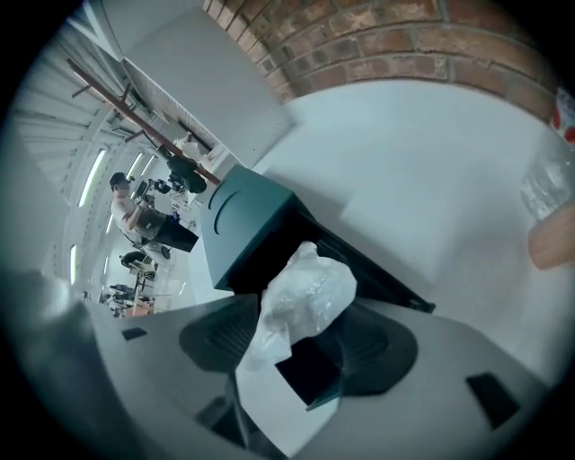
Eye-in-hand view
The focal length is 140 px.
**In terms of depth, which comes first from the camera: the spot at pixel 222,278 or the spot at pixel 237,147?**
The spot at pixel 222,278.

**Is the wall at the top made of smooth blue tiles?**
No, it's made of reddish-brown bricks.

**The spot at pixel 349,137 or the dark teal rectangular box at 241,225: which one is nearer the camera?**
The dark teal rectangular box at 241,225.

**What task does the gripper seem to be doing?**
Putting crumpled plastic in a bin

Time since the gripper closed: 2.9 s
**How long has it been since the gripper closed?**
It has been 2.9 seconds since the gripper closed.

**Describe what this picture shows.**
A gripper holds a crumpled piece of whitish plastic near an open dark teal container on a white surface, with a brick wall behind and a person in a workshop-like room to the left.

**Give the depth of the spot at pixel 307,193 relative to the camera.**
9.1 inches.

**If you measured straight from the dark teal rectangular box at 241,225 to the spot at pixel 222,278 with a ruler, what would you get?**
2.8 inches.

